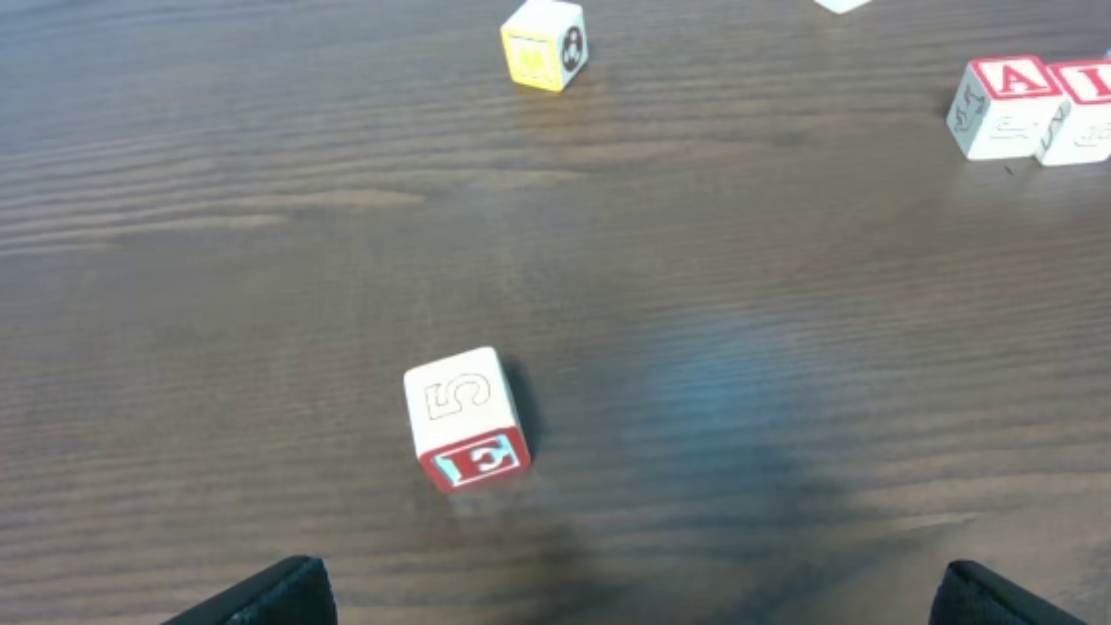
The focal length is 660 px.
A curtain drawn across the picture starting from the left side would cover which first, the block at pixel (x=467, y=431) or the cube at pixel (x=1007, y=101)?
the block
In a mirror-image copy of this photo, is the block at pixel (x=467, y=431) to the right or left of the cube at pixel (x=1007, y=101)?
right
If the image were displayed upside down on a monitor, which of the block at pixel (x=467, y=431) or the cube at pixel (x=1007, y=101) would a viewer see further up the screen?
the block
